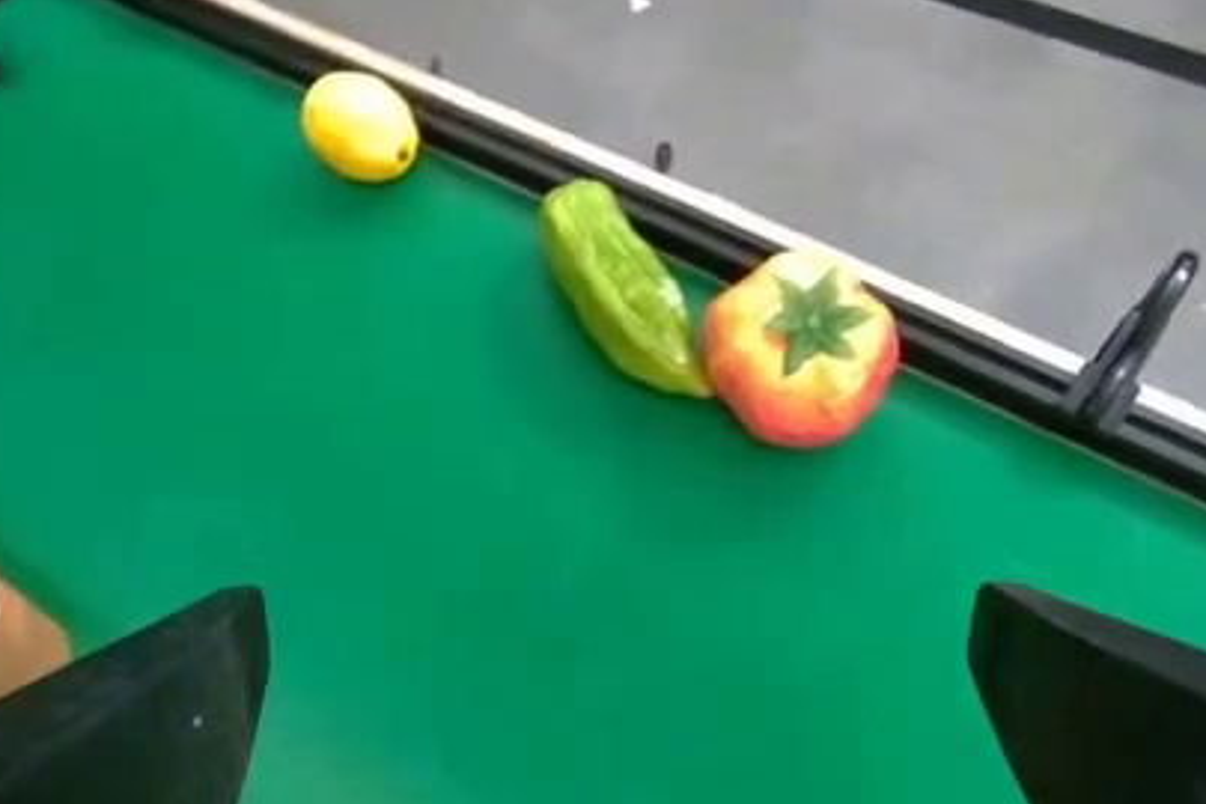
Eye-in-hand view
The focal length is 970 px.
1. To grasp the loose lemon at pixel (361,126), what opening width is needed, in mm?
61 millimetres.
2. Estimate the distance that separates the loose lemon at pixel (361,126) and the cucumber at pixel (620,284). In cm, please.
16.9 centimetres.
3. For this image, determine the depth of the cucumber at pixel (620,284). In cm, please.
43.5 centimetres.
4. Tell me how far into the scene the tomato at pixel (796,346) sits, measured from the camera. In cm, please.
39.0 centimetres.
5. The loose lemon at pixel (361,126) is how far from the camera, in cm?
49.5 centimetres.
